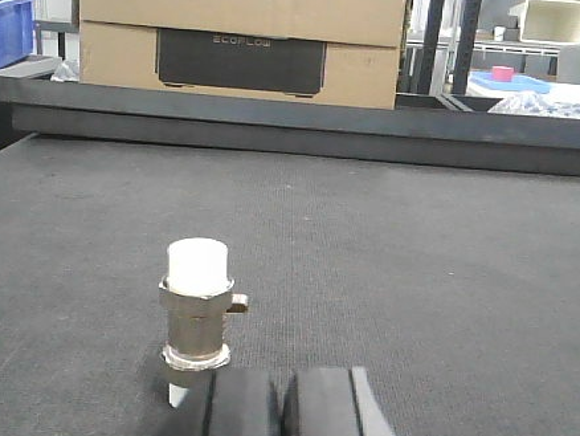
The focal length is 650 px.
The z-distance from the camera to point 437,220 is 71.4 centimeters.
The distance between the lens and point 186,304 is 33.9 centimeters.
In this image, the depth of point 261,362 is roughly 41.7 centimeters.
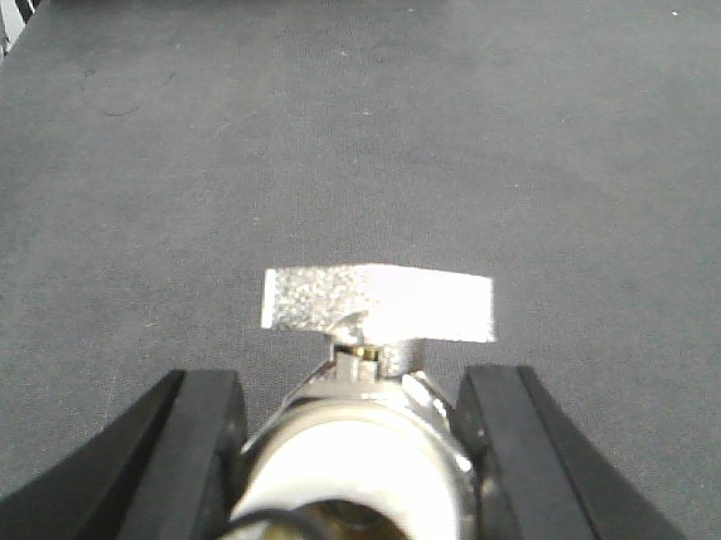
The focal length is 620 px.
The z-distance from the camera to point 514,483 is 8.4 centimeters.
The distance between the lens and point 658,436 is 40.9 centimeters.
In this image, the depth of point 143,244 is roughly 52.2 centimeters.
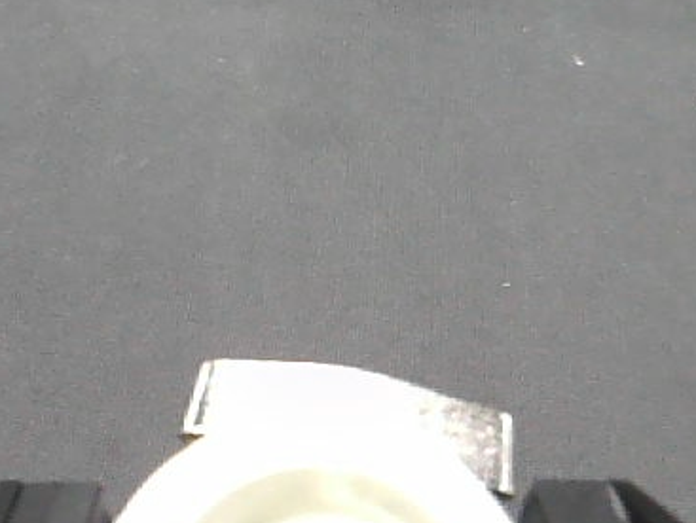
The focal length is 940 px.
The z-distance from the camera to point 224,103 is 67.6 centimeters.
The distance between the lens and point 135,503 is 9.8 centimeters.
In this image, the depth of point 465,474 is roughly 10.3 centimeters.
